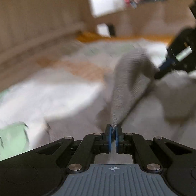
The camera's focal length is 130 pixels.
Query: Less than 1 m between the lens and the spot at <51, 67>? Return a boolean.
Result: True
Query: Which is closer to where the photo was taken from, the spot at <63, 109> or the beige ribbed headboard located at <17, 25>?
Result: spot at <63, 109>
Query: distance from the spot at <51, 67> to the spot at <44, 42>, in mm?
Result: 441
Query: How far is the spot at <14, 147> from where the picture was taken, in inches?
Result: 10.0
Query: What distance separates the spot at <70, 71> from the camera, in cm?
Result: 56.4
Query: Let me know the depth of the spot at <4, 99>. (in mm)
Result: 515
